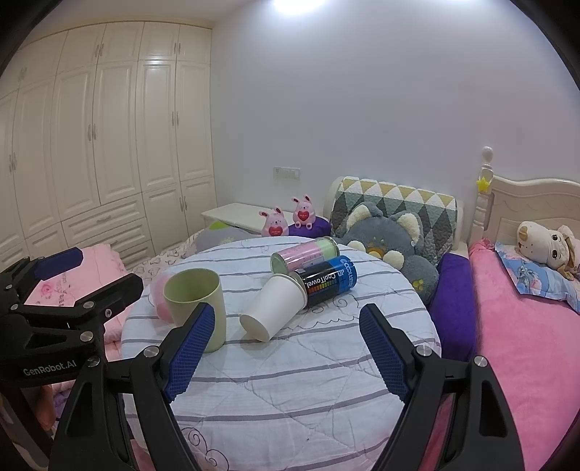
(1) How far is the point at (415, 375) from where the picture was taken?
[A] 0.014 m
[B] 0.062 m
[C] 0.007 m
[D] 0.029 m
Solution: [B] 0.062 m
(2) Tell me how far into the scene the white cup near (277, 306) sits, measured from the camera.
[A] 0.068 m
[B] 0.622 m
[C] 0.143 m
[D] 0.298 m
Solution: [D] 0.298 m
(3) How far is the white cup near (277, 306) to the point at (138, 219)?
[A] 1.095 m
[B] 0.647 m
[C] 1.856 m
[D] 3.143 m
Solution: [C] 1.856 m
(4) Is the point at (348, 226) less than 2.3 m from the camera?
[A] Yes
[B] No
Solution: [A] Yes
